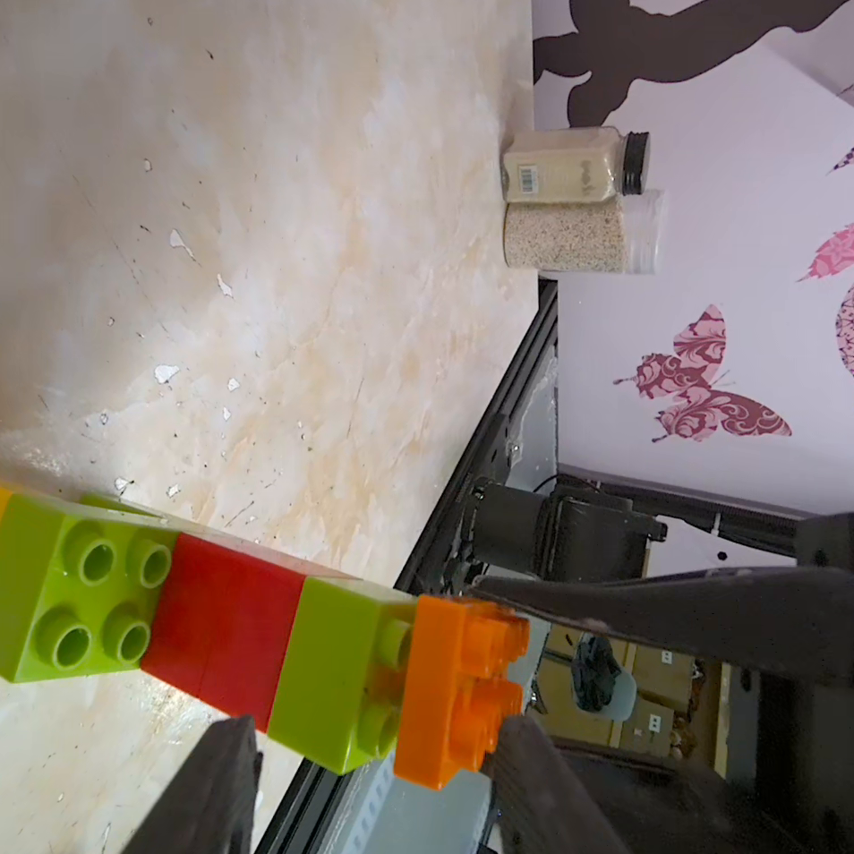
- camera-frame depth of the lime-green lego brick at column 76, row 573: 12.5cm
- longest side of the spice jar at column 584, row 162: 10.4cm
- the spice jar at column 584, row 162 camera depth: 45.7cm
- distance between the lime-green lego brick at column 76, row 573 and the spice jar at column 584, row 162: 45.4cm
